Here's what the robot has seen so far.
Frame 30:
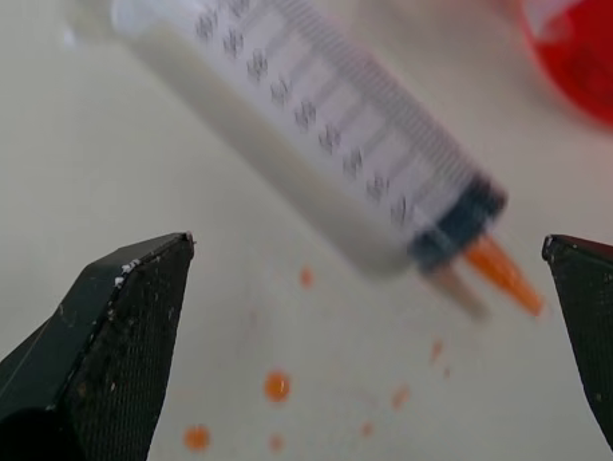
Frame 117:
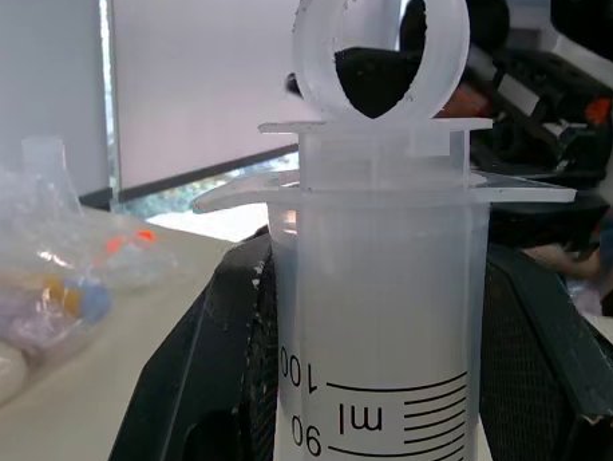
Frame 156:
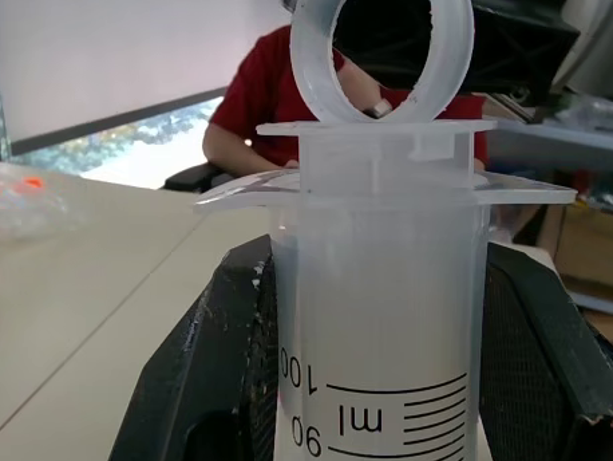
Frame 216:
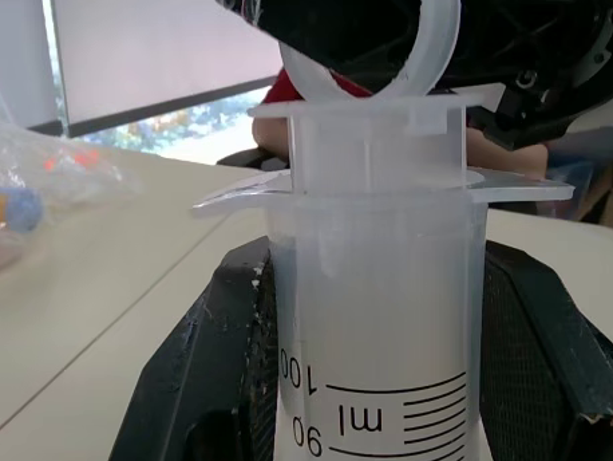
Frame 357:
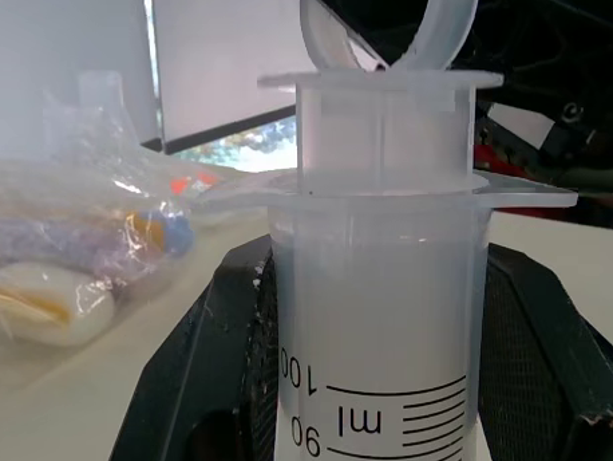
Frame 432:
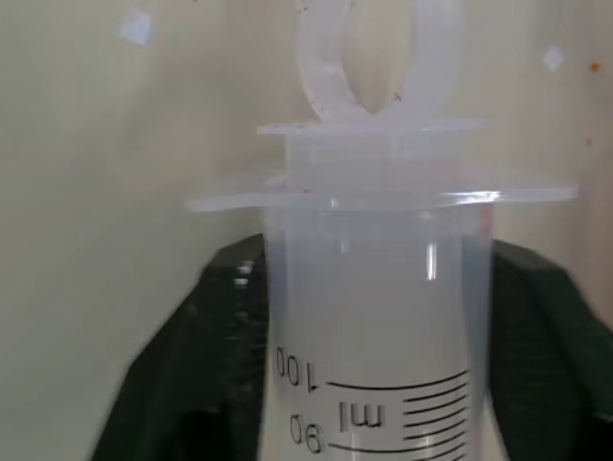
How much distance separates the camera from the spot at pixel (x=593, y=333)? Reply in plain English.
The camera is 6.7 centimeters from the spot at pixel (x=593, y=333).
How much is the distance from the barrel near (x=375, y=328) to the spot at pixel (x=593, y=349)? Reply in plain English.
I'd say 3.2 centimeters.
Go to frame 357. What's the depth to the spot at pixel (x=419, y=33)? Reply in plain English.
It's 8.1 centimeters away.
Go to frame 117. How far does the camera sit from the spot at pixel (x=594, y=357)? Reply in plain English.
About 6.4 centimeters from the camera.
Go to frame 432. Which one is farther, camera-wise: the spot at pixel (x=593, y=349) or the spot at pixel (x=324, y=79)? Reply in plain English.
The farther one is the spot at pixel (x=324, y=79).
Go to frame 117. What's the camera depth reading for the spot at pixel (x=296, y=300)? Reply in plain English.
Somewhere near 8.8 centimeters.
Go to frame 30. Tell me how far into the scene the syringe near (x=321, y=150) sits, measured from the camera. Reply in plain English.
Somewhere near 15.4 centimeters.
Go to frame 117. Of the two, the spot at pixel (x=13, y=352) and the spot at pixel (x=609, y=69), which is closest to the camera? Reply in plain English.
I'd say the spot at pixel (x=609, y=69).
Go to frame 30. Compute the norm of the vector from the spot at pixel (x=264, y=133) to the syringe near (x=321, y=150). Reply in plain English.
Roughly 2.7 centimeters.
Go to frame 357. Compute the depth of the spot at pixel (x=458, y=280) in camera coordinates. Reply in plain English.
Depth: 8.1 centimeters.
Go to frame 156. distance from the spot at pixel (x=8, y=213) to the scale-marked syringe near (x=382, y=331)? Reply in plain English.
Looks like 48.0 centimeters.
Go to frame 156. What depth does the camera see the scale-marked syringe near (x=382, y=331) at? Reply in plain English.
I'd say 8.3 centimeters.
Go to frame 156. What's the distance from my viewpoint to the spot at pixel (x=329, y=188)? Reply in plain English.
Its depth is about 8.3 centimeters.
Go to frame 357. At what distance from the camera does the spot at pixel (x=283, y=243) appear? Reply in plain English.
Close to 8.7 centimeters.
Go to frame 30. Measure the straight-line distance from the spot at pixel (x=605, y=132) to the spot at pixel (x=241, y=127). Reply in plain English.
14.6 centimeters or so.
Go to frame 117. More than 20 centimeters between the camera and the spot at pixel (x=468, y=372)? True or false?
False
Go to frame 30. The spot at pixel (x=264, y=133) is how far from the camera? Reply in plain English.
Maybe 17.2 centimeters.
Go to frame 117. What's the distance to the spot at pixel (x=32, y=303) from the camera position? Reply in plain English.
The camera is 39.4 centimeters from the spot at pixel (x=32, y=303).
